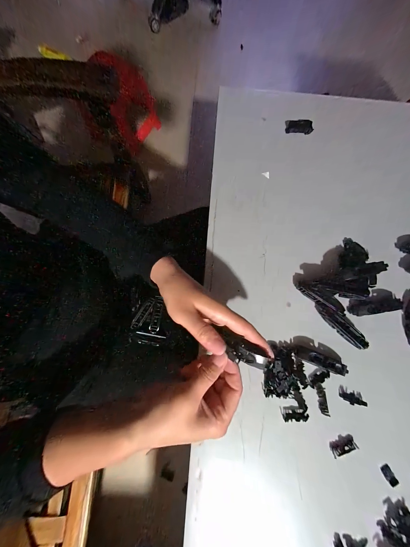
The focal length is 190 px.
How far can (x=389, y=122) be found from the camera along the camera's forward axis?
1.047 feet

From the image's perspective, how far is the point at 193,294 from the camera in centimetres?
20.4

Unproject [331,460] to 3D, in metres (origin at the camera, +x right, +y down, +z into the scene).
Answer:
(0.169, 0.251, 0.256)

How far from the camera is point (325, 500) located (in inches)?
9.77

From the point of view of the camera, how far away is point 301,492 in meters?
0.261

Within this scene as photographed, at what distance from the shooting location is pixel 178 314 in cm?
19.8

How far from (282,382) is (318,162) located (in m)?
0.425

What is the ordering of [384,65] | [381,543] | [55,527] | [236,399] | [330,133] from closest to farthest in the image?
1. [236,399]
2. [381,543]
3. [384,65]
4. [330,133]
5. [55,527]

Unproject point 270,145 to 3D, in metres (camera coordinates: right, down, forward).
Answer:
(0.134, -0.264, 0.395)

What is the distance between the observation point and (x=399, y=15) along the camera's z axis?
0.213 m

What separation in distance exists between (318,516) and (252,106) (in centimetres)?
62.7

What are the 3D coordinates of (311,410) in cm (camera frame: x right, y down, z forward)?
(14.7, 19.1, 26.5)

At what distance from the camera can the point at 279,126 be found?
0.365 m

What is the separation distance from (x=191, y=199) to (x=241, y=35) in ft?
0.798

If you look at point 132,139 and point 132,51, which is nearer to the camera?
point 132,51

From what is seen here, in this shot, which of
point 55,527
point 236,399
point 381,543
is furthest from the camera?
point 55,527

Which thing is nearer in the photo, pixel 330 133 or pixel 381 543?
pixel 381 543

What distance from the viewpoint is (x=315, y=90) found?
31.8cm

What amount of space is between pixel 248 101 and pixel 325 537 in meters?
0.647

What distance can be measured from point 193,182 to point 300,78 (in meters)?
0.224

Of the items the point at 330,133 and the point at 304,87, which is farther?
the point at 330,133

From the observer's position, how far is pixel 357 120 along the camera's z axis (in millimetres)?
331

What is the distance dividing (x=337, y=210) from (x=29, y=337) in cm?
69.3
